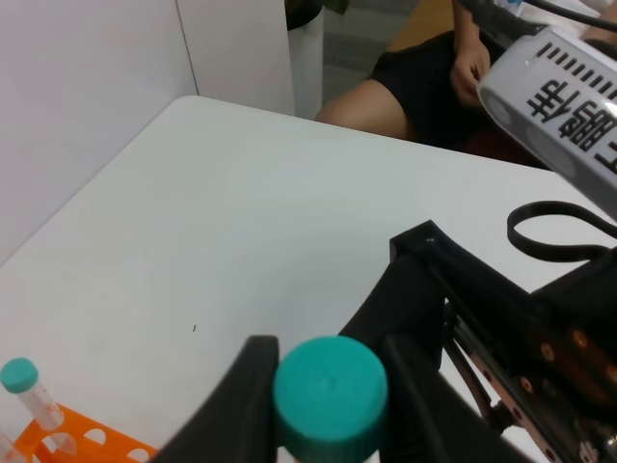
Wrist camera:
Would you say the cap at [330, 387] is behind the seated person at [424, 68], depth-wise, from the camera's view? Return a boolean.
false
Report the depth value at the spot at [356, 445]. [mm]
95 millimeters
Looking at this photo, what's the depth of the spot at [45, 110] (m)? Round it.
0.57 meters
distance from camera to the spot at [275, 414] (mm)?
99 millimeters
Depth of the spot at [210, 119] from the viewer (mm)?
752 millimeters
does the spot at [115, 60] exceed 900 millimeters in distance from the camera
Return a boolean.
false
